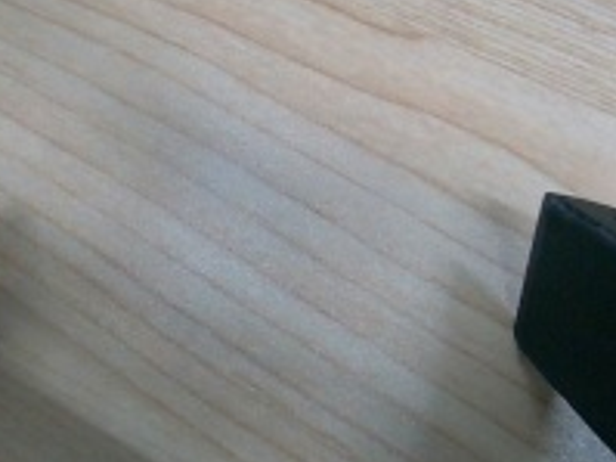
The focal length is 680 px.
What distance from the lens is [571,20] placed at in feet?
0.455

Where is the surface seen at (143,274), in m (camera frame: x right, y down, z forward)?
(-0.026, 0.007, 0.102)

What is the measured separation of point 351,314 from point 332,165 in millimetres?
26

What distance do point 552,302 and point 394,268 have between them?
2.6cm

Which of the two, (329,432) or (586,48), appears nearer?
(329,432)

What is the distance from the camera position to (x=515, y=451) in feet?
0.331

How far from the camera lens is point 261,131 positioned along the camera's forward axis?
0.117m

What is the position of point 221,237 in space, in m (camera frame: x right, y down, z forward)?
(-0.014, 0.001, 0.107)

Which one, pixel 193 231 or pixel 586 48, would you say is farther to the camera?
pixel 586 48

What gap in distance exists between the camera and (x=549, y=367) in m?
0.100

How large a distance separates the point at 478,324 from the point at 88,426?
0.196ft

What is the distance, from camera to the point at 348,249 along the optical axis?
110 mm

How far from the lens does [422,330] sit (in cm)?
10.6

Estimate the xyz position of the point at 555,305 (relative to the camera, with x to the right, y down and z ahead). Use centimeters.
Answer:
(2.9, 0.9, 8.9)

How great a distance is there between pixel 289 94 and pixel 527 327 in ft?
0.177

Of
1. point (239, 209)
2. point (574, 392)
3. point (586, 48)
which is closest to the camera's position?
point (574, 392)

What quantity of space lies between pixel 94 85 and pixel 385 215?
56mm

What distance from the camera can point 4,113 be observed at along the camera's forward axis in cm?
11.1

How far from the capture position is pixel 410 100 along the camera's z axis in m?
0.124

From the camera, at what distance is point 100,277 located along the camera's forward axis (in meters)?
0.101

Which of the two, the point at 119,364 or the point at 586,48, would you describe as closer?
the point at 119,364

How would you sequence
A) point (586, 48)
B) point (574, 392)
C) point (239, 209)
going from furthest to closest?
point (586, 48)
point (239, 209)
point (574, 392)
